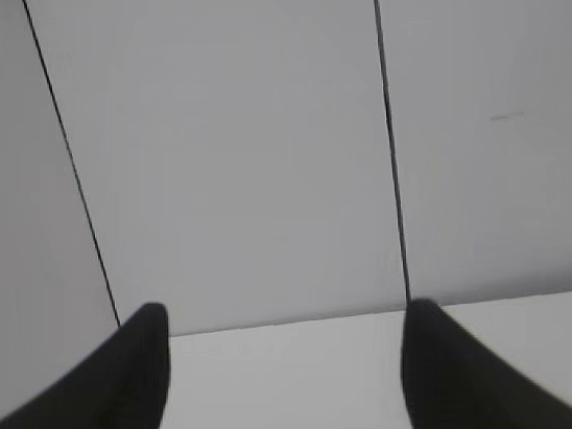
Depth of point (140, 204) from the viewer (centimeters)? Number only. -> 60.9
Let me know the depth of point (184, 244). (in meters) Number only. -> 0.627
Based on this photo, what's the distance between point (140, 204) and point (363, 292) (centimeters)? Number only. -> 29.0
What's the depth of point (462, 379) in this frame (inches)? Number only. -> 3.5
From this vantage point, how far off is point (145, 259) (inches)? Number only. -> 25.2
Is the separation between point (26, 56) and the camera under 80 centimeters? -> Yes.
